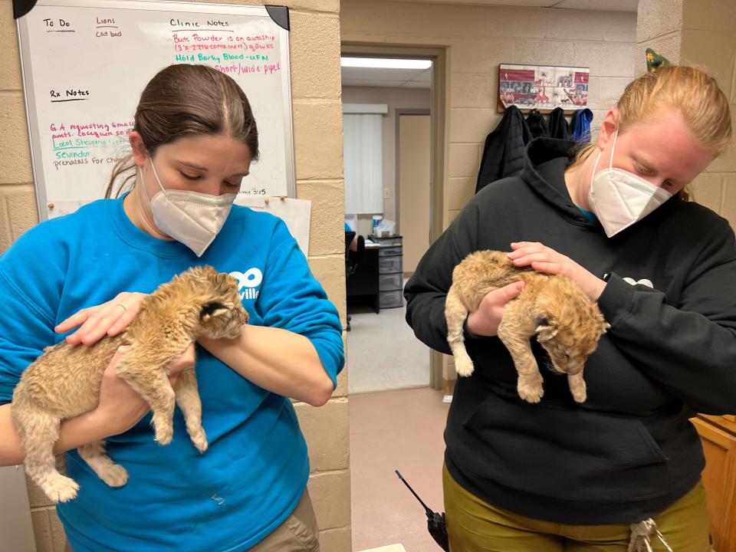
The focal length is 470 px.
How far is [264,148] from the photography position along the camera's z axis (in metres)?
1.71

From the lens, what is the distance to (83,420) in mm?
862

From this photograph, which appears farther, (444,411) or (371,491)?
(444,411)

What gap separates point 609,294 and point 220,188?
0.83 m

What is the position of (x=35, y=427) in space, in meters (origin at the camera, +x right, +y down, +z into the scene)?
(-0.59, 0.27, 0.84)

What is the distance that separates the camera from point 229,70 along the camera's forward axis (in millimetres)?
1637

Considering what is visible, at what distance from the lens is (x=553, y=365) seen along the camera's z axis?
3.27 ft

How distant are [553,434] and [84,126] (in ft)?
5.54

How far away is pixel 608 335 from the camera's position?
102 cm

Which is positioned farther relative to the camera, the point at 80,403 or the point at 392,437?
the point at 392,437

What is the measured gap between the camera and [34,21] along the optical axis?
4.85 ft

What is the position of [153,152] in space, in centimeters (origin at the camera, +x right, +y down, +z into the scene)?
(-42, -24, 93)

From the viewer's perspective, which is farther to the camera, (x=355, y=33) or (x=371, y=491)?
(x=355, y=33)

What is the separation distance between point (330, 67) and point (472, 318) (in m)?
1.10

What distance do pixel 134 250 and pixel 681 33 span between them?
8.58 ft

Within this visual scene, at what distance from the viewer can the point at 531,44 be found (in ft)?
12.8

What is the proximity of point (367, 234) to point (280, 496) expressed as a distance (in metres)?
7.01

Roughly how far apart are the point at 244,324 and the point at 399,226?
7091 millimetres

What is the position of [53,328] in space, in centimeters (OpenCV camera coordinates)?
(-60, 10, 91)

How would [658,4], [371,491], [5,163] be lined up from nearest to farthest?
[5,163], [658,4], [371,491]

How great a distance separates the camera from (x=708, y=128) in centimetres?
98

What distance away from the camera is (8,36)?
4.84 ft

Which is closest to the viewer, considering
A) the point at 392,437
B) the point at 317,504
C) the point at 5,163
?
the point at 5,163
